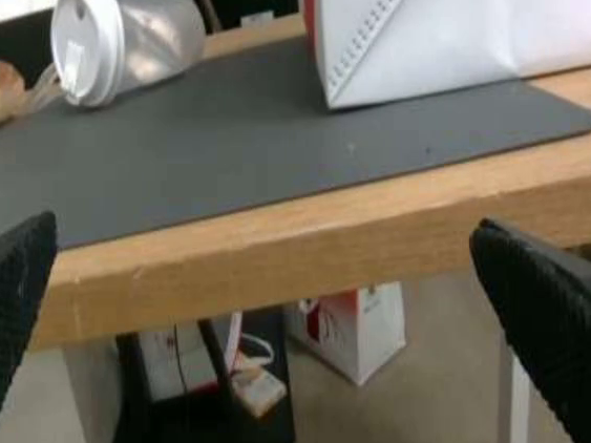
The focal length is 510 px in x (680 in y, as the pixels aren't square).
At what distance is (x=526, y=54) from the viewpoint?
30.0 centimetres

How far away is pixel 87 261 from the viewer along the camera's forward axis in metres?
0.206

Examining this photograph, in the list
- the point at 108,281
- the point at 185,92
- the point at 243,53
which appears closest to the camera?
the point at 108,281

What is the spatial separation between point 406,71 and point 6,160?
11.51 inches

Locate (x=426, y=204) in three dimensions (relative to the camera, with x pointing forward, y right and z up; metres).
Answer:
(0.201, 0.048, 0.005)

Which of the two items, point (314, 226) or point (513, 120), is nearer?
point (314, 226)

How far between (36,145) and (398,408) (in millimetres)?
1083

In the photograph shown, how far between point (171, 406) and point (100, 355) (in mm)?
211

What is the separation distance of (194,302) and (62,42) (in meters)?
0.344

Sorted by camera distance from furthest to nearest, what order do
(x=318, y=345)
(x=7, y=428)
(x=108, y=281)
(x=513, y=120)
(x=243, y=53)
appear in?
1. (x=318, y=345)
2. (x=7, y=428)
3. (x=243, y=53)
4. (x=513, y=120)
5. (x=108, y=281)

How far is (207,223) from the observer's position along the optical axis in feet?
0.718

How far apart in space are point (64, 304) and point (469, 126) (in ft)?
0.640

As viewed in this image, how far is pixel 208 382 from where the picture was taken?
1293mm

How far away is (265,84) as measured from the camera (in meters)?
0.410

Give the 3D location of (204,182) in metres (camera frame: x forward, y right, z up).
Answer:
(0.254, -0.047, 0.015)

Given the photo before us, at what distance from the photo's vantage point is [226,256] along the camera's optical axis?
0.647 ft

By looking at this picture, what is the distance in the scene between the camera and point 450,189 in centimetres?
20.7

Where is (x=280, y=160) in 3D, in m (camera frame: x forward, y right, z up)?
(0.260, -0.008, 0.023)

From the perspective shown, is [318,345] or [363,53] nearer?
[363,53]

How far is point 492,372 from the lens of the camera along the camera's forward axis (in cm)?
136.1

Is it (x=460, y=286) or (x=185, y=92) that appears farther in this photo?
(x=460, y=286)

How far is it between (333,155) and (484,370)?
1.234 m

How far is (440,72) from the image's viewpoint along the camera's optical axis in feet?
0.987
